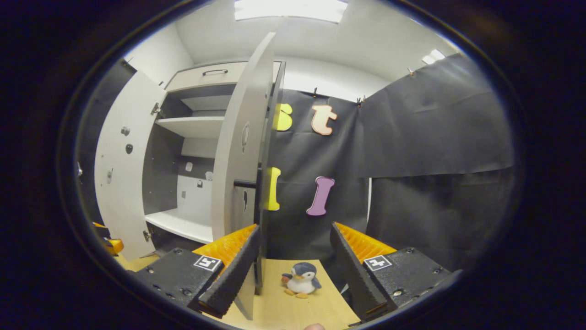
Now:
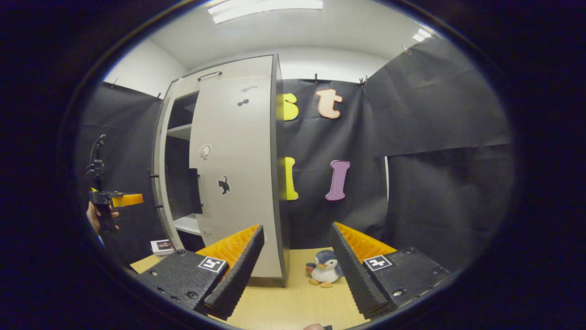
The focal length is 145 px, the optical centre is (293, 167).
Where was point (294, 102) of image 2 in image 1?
[289, 114]
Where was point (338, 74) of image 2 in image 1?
[336, 91]
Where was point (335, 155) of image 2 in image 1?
[321, 171]
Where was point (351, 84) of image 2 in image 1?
[348, 103]
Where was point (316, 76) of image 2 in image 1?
[315, 90]
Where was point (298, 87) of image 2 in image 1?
[296, 99]
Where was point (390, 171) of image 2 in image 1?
[373, 192]
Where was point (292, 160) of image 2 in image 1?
[278, 171]
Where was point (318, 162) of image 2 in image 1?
[303, 177]
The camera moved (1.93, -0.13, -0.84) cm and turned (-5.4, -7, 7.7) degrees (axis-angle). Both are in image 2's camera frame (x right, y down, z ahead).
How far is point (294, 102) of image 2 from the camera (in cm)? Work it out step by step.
Same point in image 1: (289, 114)
Lens distortion: too large to triangulate
Depth: about 92.8 cm
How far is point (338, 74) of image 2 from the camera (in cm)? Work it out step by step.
Same point in image 1: (336, 91)
Lens distortion: too large to triangulate
Depth: about 98.7 cm
